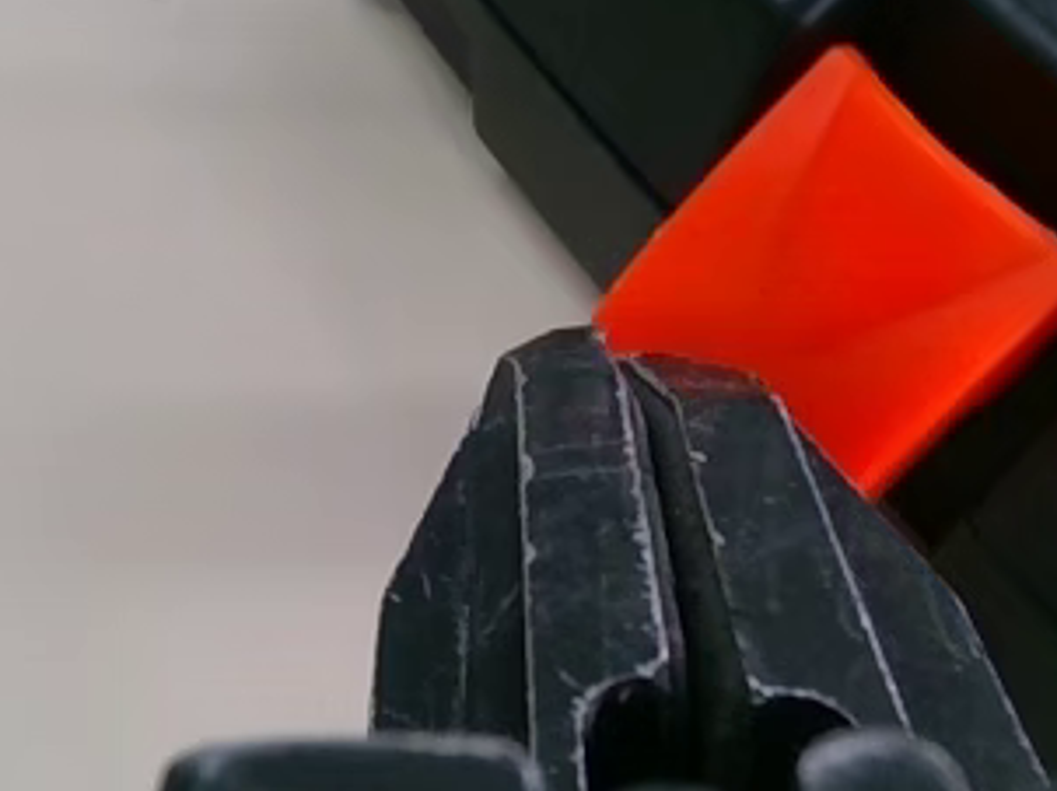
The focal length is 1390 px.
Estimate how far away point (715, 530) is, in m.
0.074
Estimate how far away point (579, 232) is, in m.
0.158
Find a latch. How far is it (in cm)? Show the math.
Pixel: (852, 260)
Endpoints: (708, 177), (967, 412)
Size in pixels = √((967 - 708)² + (412 - 177)²) = 350 px
Real size ≈ 2.8 cm
Depth = focal length × real size / size in pixels = 1390 × 2.8 / 350 = 11.1 cm
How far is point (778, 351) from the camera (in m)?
0.111
